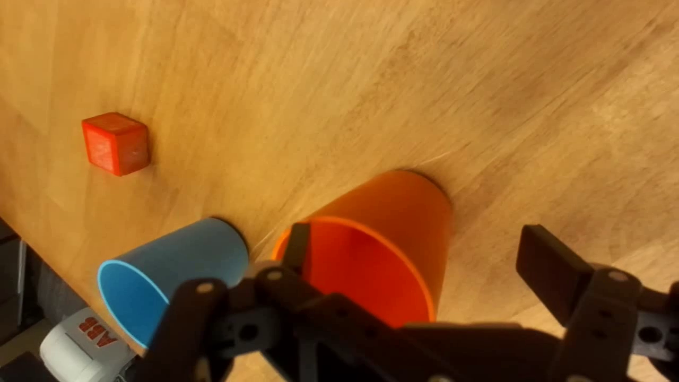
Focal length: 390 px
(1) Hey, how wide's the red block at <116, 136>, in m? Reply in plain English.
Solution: Measured across, the red block at <116, 136> comes to 0.05 m.
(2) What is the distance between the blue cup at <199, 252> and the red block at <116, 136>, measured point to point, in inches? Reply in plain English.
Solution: The direct distance between the blue cup at <199, 252> and the red block at <116, 136> works out to 4 in.
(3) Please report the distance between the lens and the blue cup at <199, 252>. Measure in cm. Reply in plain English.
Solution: From the lens, the blue cup at <199, 252> is about 27 cm away.
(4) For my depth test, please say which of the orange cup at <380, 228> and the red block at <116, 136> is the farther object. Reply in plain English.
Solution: Of the pair the orange cup at <380, 228> and the red block at <116, 136>, the one farther out is the red block.
